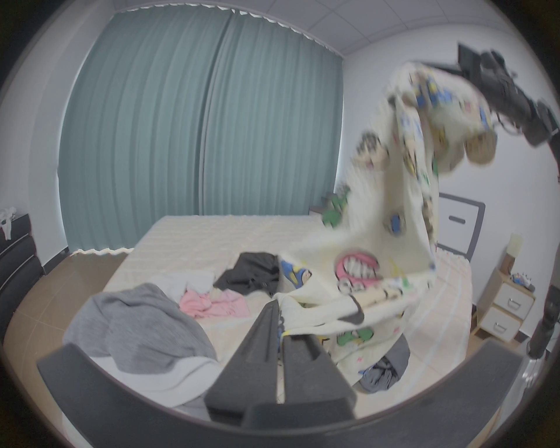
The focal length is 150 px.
<question>From this vantage point, how far off is the spot at column 295, row 85?
1. 4.5 feet 2. 10.6 feet 3. 16.2 feet 4. 6.9 feet</question>
<answer>1</answer>
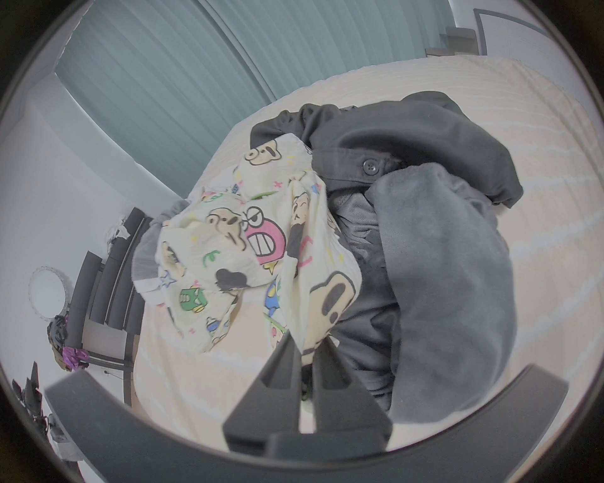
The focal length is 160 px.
<question>From this vantage point, how far off is the spot at column 288, row 203?
1. 0.2 feet 2. 0.1 feet 3. 0.4 feet</question>
<answer>3</answer>
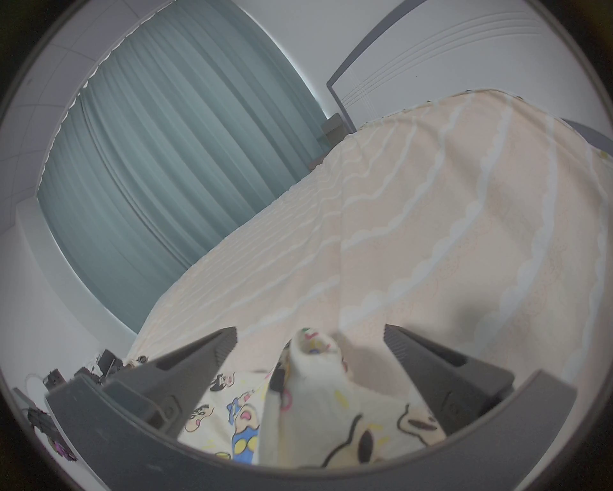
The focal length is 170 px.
<question>From this vantage point, how far off is the spot at column 304, row 202?
1. 13.0 feet 2. 6.7 feet 3. 3.4 feet 4. 1.8 feet</question>
<answer>4</answer>
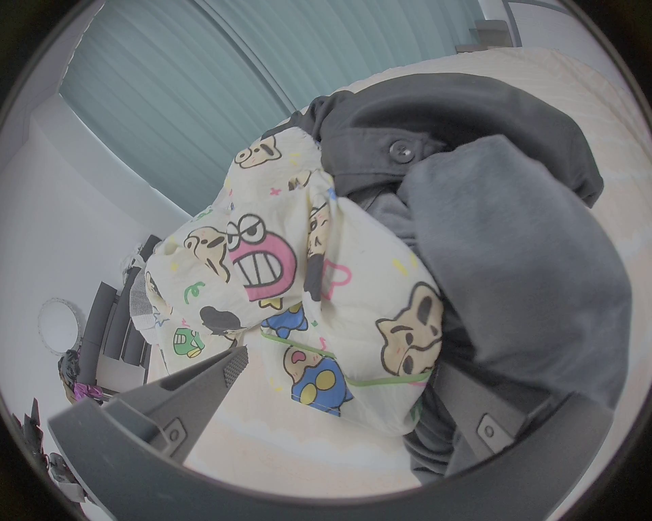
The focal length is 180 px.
<question>From this vantage point, how far off is the spot at column 289, row 262?</question>
<answer>0.3 feet</answer>
